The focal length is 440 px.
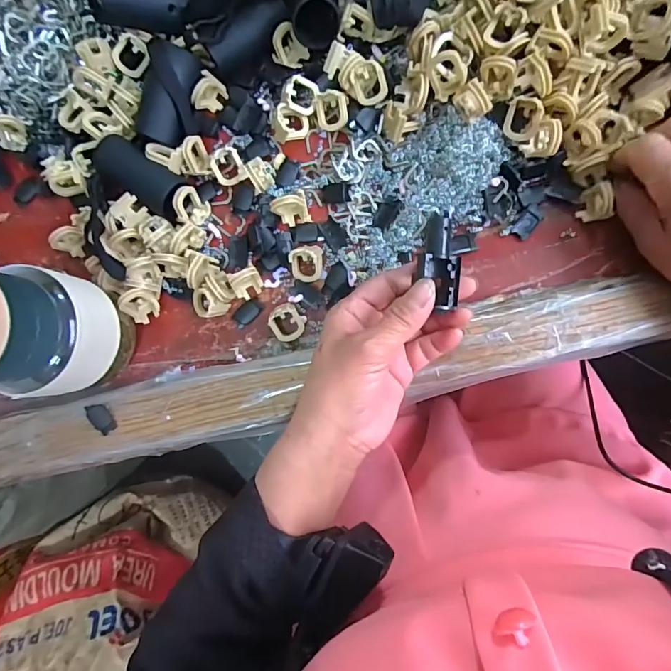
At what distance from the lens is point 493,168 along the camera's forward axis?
0.294 meters

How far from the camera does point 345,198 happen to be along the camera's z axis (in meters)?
0.307

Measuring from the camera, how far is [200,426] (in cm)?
30.7

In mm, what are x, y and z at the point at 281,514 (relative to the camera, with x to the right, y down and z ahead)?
(-28, 95, 231)

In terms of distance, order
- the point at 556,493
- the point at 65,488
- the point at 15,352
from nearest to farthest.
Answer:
the point at 15,352
the point at 556,493
the point at 65,488

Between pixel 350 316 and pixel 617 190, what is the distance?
0.194 metres

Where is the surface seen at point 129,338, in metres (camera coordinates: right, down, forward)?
(-0.144, 0.003, 0.312)

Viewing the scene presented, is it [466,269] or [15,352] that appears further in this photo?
[466,269]

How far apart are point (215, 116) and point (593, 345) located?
307mm

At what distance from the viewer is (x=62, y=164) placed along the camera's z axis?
12.59 inches

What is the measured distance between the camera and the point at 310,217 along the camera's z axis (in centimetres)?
31.8

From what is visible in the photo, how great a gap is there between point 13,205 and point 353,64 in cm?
27.4

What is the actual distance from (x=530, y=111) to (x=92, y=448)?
372 millimetres

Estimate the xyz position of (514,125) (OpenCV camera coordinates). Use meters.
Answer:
(0.117, -0.136, 0.289)

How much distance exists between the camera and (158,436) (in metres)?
0.309

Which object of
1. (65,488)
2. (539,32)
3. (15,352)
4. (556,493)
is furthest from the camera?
(65,488)

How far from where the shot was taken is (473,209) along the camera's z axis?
11.79 inches

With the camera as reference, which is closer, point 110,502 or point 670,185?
point 670,185

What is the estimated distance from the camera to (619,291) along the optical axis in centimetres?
27.9

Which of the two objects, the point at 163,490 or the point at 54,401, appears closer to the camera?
the point at 54,401

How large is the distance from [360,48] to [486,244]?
0.160 m

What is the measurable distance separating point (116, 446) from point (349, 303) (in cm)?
19.5

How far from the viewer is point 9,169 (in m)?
0.343
